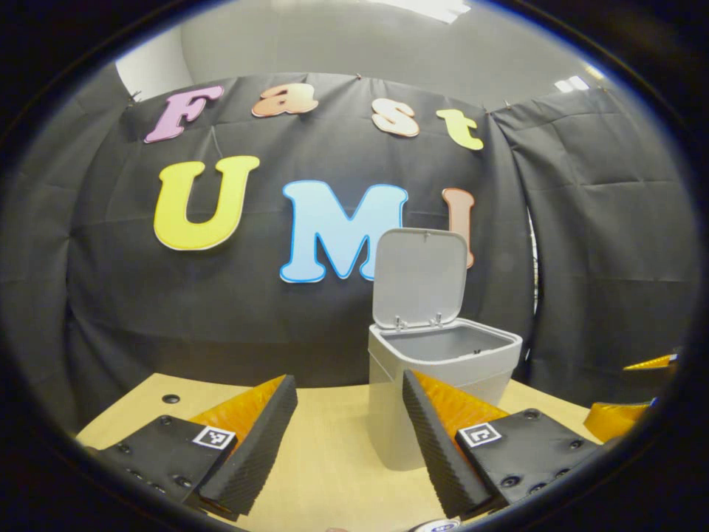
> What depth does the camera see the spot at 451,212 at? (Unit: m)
0.759 m
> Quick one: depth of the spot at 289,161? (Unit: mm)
628 mm
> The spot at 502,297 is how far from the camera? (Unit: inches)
30.2 in
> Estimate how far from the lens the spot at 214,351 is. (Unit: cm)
55.1 cm
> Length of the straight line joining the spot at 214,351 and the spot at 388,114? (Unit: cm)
109.7 cm
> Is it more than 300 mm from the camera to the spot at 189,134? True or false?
true
